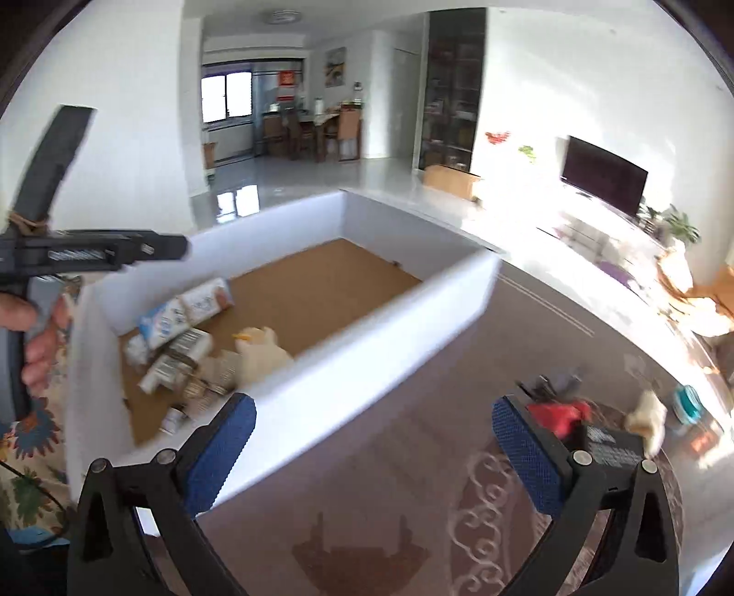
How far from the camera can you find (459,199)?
98.96 inches

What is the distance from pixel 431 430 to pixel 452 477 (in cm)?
4.8

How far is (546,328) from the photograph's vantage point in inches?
13.35

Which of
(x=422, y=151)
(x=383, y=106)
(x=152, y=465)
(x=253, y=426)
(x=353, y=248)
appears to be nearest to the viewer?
(x=152, y=465)

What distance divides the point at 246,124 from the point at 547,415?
17.535 ft

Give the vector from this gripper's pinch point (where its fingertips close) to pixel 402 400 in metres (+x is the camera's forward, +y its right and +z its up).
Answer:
(0.123, 0.027, -0.043)

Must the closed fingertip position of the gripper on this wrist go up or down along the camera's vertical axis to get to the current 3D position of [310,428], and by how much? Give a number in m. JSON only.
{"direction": "down", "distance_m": 0.051}

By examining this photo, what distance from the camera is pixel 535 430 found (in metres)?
0.078

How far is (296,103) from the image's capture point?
12.637 ft

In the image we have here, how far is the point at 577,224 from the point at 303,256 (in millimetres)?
2563

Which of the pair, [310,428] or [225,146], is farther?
[225,146]

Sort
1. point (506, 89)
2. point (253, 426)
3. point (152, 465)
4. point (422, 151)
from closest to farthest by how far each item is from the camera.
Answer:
point (152, 465) → point (253, 426) → point (506, 89) → point (422, 151)

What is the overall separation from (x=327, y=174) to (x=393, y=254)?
120.58 inches

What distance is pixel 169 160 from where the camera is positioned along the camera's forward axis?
4.065 ft

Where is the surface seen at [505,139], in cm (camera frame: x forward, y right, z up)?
(225.8, 137.4, 180.9)

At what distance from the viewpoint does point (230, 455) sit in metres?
0.082

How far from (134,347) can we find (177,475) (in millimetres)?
297

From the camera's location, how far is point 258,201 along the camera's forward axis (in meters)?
2.283

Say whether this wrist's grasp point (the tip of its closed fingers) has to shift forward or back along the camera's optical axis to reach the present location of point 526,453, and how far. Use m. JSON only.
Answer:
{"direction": "back", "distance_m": 0.053}

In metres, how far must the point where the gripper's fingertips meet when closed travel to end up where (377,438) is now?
0.114

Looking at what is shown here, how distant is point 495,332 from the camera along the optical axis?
330 mm

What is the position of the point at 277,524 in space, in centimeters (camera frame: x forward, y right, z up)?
(15.8, -7.0, -15.5)

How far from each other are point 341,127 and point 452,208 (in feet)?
7.790

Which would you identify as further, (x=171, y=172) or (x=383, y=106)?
(x=383, y=106)

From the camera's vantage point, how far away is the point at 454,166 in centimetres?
279.1

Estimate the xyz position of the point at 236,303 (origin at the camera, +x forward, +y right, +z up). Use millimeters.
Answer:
(345, -180, 15)

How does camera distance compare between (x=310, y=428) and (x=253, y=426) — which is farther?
(x=310, y=428)
